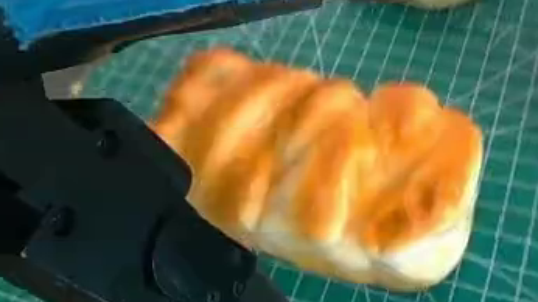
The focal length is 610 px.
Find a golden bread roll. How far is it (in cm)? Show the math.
Pixel: (339, 182)
Edges: (295, 264), (330, 79)
Size in pixels = √((330 − 295)² + (264 − 79)²) = 188 px
Actual size ≈ 5.6 cm
Depth = focal length × actual size / size in pixels = 610 × 5.6 / 188 = 18.2 cm
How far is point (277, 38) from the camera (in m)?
0.261
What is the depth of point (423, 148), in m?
0.172
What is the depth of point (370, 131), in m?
0.177
